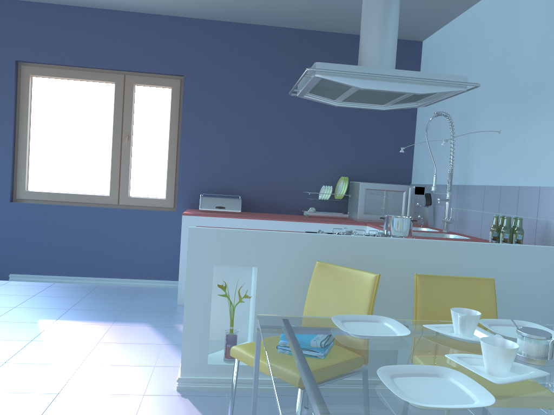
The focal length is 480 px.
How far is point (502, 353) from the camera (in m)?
1.18
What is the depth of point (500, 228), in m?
2.78
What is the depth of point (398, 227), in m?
2.60
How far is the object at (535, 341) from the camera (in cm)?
136.5
